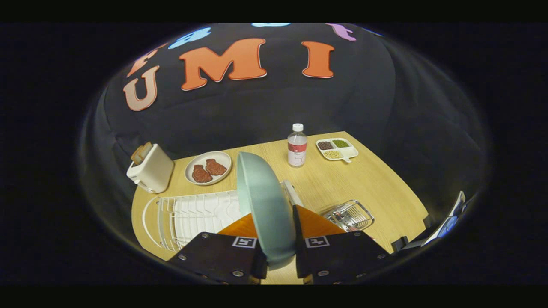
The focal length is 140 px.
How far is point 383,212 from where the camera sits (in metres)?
0.30

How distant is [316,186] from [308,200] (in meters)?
0.06

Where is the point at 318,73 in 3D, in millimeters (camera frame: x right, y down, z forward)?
(167, -410, 458)

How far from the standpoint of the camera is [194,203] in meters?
0.36

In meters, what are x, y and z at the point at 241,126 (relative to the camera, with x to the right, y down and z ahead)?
(-0.156, -0.167, 0.579)

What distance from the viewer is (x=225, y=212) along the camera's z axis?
0.34 m

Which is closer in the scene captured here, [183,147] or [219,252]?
[219,252]

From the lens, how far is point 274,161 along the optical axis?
511mm

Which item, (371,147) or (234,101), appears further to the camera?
(371,147)

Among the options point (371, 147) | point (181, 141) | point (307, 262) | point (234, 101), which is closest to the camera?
point (307, 262)

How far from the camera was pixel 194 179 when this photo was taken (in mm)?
431

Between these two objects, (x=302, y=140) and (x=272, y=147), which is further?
(x=272, y=147)

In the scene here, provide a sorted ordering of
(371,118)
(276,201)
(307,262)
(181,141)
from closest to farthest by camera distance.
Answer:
(307,262), (276,201), (181,141), (371,118)

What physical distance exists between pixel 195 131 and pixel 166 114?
6.99 inches

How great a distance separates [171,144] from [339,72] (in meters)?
0.90

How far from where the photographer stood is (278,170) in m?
0.47

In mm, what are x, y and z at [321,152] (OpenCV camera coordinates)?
(165, -31, 513)

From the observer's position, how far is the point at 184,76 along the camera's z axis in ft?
1.18

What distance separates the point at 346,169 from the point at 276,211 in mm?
438

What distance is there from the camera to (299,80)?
475 mm

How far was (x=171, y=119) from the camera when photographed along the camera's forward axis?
1.560 feet

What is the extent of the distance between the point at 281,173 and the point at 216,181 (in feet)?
0.71

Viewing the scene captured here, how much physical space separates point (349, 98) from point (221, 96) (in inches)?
22.76
